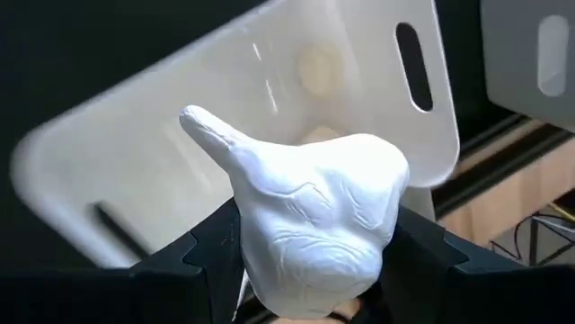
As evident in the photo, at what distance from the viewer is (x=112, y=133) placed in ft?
0.630

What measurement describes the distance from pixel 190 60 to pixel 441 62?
149 millimetres

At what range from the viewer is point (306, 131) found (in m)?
0.233

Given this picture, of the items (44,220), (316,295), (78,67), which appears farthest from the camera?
(44,220)

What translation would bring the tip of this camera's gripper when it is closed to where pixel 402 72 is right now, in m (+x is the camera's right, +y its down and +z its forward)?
(0.059, -0.072, 0.066)

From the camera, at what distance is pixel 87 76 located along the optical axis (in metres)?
0.177

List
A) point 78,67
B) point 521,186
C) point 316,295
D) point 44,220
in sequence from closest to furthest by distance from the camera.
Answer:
point 316,295
point 78,67
point 44,220
point 521,186

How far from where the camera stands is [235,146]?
0.082 m

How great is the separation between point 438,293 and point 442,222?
0.276m

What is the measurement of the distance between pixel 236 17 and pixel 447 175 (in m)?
0.167

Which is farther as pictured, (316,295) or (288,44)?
(288,44)

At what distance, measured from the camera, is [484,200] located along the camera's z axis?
0.316 m

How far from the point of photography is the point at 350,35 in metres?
0.207

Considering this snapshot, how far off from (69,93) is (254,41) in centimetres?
12.0

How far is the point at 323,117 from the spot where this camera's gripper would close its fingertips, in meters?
0.136

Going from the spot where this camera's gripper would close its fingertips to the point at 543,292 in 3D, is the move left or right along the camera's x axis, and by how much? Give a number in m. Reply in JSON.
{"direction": "right", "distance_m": 0.027}

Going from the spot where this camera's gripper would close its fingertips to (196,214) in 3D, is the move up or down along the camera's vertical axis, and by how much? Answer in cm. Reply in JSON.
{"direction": "down", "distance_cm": 2.4}

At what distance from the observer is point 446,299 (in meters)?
0.062

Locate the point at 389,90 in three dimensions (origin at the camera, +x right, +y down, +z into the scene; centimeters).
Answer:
(6.8, -4.7, 19.3)

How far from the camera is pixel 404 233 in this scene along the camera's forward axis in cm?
7.8

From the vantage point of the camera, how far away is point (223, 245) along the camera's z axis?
6.8 centimetres

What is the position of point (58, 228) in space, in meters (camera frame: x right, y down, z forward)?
(-0.162, 0.047, 0.205)

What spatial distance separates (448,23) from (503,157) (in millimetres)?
153

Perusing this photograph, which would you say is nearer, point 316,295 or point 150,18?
point 316,295

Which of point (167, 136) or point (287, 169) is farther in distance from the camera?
point (167, 136)

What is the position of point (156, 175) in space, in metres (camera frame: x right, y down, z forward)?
(-0.094, 0.010, 0.211)

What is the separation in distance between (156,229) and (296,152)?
18.9 cm
